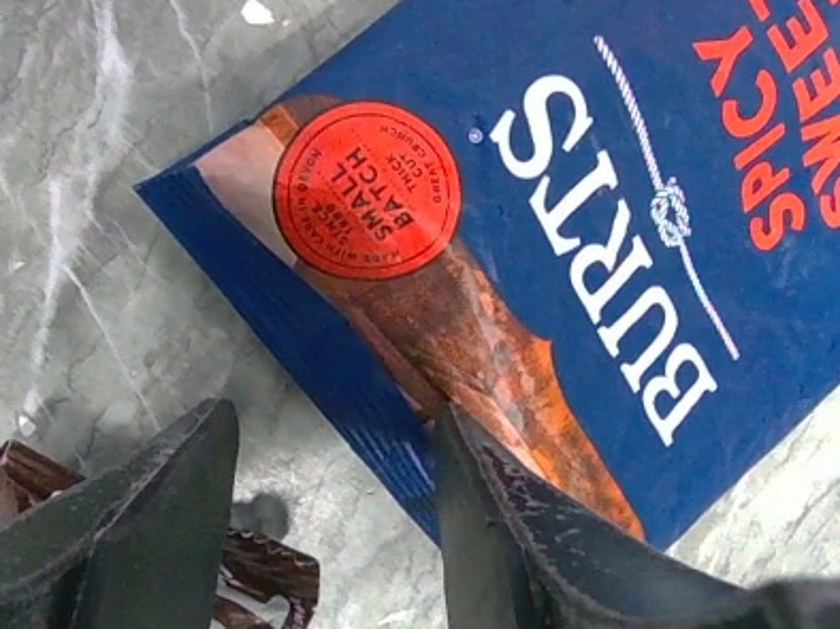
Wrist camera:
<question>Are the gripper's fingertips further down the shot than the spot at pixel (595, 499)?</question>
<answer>no</answer>
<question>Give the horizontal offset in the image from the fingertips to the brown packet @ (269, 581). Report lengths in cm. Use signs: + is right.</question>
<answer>-1.8</answer>
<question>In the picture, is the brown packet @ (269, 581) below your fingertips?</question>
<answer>yes</answer>
